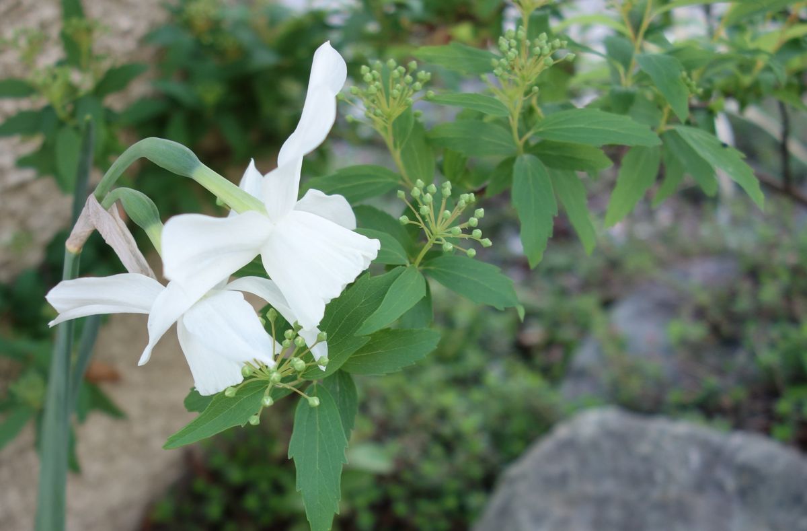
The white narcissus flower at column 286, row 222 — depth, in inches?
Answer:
9.9 in
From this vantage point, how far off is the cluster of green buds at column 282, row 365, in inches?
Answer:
10.6 in
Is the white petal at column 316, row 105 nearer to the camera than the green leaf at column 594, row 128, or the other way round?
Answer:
The white petal
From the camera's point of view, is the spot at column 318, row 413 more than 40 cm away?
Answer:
No
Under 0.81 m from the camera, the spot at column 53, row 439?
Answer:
Yes
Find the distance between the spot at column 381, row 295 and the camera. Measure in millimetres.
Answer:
280 mm
